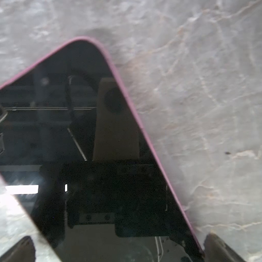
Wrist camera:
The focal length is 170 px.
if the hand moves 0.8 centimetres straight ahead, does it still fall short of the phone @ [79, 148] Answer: Yes
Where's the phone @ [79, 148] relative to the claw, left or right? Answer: Left, no doubt.
